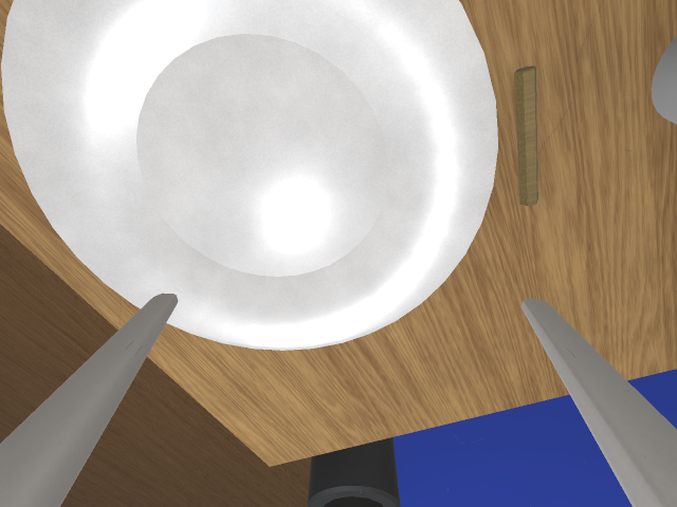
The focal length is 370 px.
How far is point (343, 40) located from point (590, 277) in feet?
0.631

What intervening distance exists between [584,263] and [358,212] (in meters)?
0.137

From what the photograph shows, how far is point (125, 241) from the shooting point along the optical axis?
0.196 metres

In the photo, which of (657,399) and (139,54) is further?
(657,399)

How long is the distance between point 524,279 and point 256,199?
6.42 inches

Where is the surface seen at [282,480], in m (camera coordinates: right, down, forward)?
(-0.293, 1.197, 1.925)

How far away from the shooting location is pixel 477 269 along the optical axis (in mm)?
216

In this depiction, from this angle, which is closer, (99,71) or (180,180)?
(99,71)

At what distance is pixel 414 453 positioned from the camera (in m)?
0.599

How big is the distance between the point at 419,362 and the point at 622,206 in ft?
0.507

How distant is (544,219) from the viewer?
197mm

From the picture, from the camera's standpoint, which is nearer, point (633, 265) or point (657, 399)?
point (633, 265)

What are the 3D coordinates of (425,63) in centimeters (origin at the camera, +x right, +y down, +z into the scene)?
(3.5, -7.6, 14.5)

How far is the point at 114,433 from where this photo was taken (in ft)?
5.632

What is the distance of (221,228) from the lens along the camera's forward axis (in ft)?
0.655

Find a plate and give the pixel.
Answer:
(256,154)

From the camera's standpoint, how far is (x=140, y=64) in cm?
15.4

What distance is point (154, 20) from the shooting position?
0.470 ft
